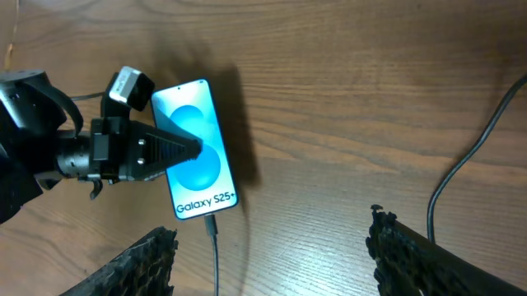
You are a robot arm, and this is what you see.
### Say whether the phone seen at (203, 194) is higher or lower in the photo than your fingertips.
higher

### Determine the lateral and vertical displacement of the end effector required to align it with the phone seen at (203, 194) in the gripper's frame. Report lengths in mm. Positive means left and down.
(64, 99)

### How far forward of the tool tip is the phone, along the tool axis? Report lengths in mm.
174

